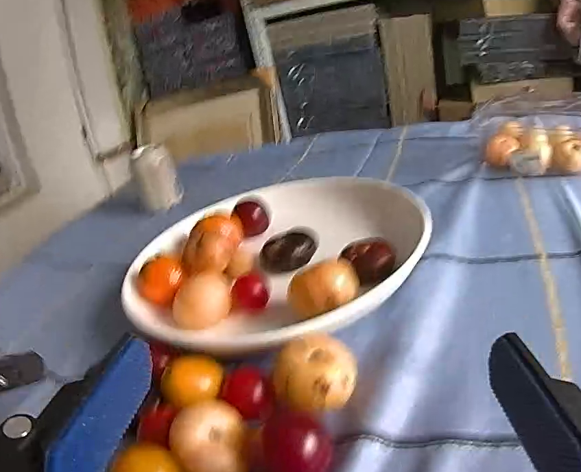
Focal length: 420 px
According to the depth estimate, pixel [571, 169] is 383 mm from the camera.
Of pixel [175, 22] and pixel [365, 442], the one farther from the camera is pixel [175, 22].
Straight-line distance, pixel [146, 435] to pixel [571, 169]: 463 mm.
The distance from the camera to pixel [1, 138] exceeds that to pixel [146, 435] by 1068 mm.
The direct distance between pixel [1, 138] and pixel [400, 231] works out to 1532 mm.
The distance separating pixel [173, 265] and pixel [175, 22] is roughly 1592 mm.
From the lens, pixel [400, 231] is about 341 mm away.
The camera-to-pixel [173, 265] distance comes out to 329 mm.
